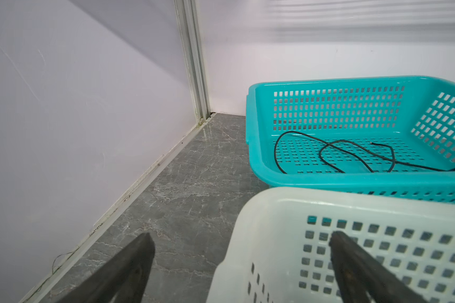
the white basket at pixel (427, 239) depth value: 12.6 centimeters
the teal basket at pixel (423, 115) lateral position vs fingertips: 35.5 centimeters right
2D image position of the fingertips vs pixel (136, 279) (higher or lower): higher
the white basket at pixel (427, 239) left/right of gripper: right
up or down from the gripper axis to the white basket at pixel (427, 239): down
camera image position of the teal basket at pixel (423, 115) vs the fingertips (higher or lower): higher
